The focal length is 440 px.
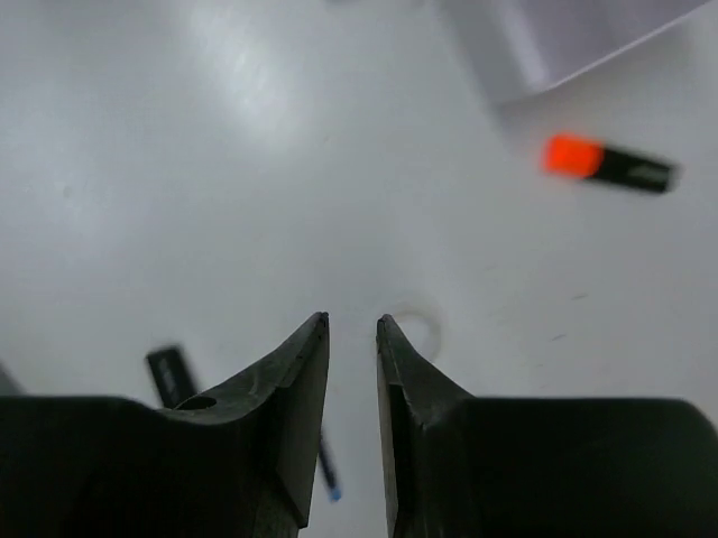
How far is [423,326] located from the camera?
342 millimetres

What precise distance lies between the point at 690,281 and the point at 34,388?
520 millimetres

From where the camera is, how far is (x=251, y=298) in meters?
0.321

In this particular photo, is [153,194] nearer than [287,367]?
No

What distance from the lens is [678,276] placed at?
362 mm

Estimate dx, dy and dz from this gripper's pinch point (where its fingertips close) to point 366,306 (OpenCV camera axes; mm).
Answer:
(4, 12, 184)

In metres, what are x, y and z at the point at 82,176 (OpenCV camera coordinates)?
(-0.191, -0.060, 0.291)

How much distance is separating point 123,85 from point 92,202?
0.080 meters

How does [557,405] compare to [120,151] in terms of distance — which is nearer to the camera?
[557,405]

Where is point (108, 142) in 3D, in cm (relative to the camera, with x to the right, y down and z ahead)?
(-17.3, -8.1, 28.9)

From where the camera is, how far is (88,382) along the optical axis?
0.319 m

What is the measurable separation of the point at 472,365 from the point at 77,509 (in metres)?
0.347

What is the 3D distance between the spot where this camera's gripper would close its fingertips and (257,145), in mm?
196

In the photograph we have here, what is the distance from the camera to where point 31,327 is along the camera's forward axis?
0.307 meters

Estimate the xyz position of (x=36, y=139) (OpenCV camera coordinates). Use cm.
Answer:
(-21.6, -8.2, 28.3)

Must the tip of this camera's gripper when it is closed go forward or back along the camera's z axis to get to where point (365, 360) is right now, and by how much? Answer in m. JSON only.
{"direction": "back", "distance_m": 0.049}

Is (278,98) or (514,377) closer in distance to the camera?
(278,98)

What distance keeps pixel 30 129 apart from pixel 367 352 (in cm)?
30.1

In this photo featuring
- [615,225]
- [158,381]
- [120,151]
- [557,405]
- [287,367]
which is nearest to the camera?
[557,405]

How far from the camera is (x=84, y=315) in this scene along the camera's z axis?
0.309m

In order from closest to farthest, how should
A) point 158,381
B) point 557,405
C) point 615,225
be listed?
point 557,405
point 158,381
point 615,225

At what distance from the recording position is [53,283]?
30.2cm

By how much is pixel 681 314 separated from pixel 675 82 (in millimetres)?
188

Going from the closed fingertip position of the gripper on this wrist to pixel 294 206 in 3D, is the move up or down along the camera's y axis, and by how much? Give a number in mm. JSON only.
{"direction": "up", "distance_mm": 61}

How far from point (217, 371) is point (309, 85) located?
21.7cm

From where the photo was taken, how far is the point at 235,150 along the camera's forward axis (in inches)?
11.81

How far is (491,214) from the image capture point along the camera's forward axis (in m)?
0.332
